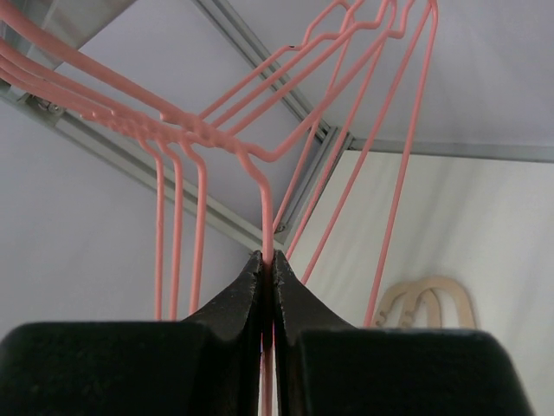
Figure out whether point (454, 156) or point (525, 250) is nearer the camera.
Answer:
Point (525, 250).
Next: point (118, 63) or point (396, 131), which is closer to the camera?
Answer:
Point (118, 63).
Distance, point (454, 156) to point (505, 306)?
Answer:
24.6cm.
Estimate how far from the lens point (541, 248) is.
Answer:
40.3cm.
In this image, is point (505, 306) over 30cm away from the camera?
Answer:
Yes.
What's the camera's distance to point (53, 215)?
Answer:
42.4cm.
